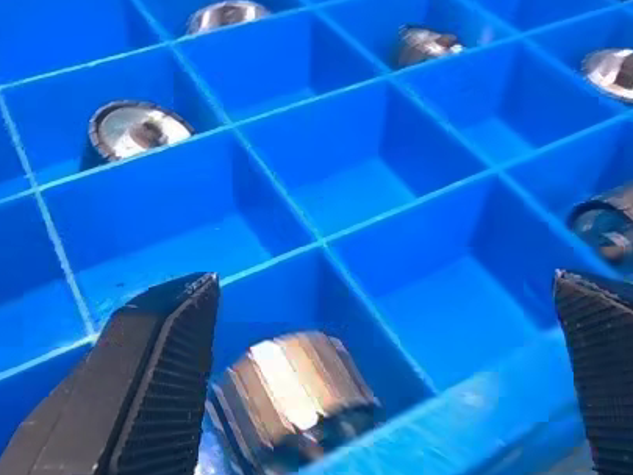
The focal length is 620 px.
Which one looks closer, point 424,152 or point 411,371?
point 411,371

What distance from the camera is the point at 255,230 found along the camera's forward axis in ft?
0.626

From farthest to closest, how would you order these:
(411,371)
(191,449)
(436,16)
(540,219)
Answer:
(436,16) → (540,219) → (411,371) → (191,449)

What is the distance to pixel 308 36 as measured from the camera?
226mm

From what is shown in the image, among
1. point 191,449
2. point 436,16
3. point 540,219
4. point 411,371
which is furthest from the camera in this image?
point 436,16

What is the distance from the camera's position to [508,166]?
173 mm

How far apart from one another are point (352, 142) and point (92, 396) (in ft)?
0.507

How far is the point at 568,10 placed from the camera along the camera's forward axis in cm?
24.6

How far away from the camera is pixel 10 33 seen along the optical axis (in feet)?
0.696

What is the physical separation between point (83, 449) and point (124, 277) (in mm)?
127

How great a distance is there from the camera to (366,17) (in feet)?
0.771

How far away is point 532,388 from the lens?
110 mm

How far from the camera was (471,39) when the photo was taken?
9.06 inches

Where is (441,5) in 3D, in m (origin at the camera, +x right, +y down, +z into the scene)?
(0.049, -0.090, 0.236)

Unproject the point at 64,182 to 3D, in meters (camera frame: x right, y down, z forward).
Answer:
(-0.065, -0.014, 0.159)

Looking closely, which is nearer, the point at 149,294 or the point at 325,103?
the point at 149,294

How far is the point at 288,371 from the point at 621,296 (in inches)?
2.82

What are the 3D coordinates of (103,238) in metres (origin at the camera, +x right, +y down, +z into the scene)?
(-0.062, 0.000, 0.179)

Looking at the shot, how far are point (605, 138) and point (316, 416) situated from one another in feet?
0.413

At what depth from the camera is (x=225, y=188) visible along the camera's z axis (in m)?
0.190

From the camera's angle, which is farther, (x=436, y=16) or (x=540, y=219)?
(x=436, y=16)

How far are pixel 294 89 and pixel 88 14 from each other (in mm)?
81

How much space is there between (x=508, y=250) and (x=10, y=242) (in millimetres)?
138
